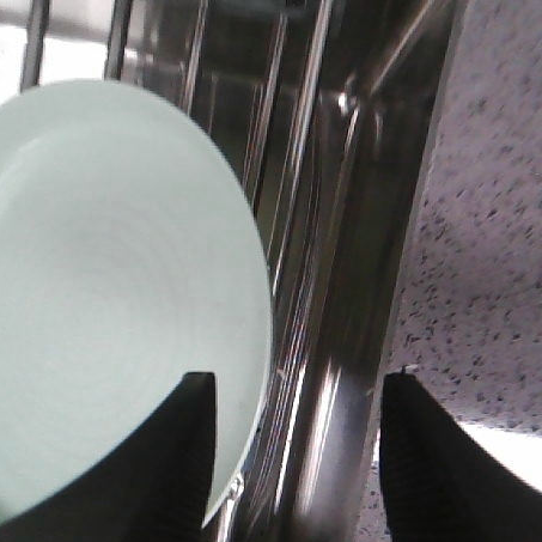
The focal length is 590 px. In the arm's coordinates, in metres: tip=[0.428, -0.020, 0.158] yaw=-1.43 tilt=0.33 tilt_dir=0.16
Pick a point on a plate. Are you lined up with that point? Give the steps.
Plate: pixel (93, 269)
Going straight down, the gripper lands at: (299, 347)
Error right in the image: about -0.082 m
Error up in the image: about 0.024 m
Image right, in the arm's axes = (cos(yaw), sin(yaw)) = (cos(-1.43), sin(-1.43)) = (0.140, -0.990)
Image up, in the arm's axes = (-sin(yaw), cos(yaw)) = (0.990, 0.140)
Move = error right * image right + error up * image up = -0.082 * (0.140, -0.990) + 0.024 * (0.990, 0.140) = (0.012, 0.085) m
New position = tip + move = (0.428, -0.020) + (0.012, 0.085) = (0.440, 0.065) m
Distance to move = sqrt(0.012^2 + 0.085^2) = 0.086 m
Lined up (within 0.02 m)? 0.086 >= 0.02, so no
